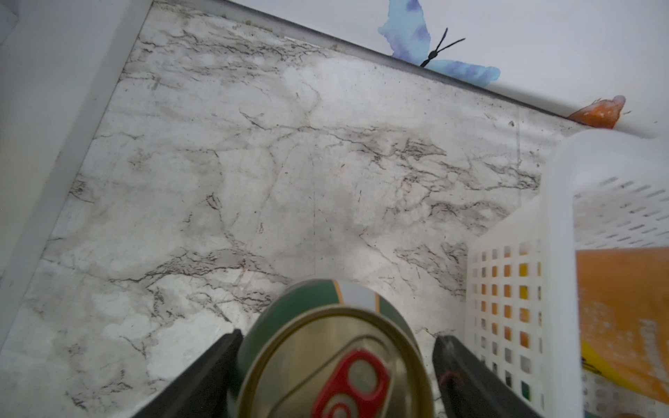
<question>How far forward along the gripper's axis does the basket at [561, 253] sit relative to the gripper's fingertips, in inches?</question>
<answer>Something like 0.4 inches.</answer>
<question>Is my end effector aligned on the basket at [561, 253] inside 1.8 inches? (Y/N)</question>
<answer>N</answer>
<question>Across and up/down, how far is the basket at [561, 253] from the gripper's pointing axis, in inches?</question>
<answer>Shift 3.4 inches to the right and 1.4 inches up.</answer>
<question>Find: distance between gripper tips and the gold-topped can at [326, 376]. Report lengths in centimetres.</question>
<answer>3.5 centimetres from the fingertips.</answer>
